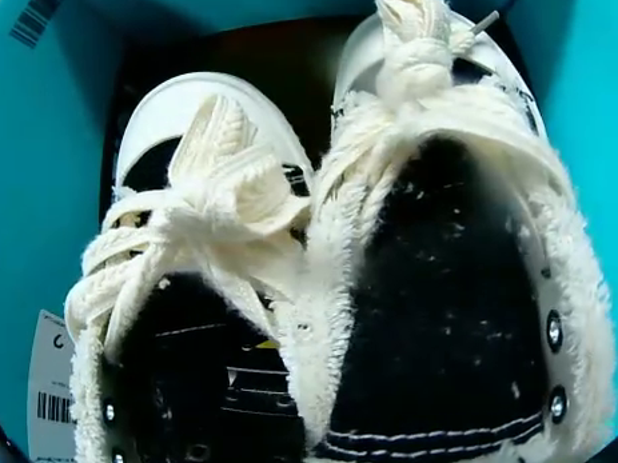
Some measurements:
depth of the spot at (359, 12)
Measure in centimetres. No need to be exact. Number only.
14
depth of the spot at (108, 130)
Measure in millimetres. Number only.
128
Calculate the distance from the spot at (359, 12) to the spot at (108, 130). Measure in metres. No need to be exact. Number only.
0.18
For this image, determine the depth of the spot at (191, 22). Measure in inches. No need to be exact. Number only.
5
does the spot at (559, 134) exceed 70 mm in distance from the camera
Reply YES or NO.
YES
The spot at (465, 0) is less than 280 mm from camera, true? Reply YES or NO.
YES
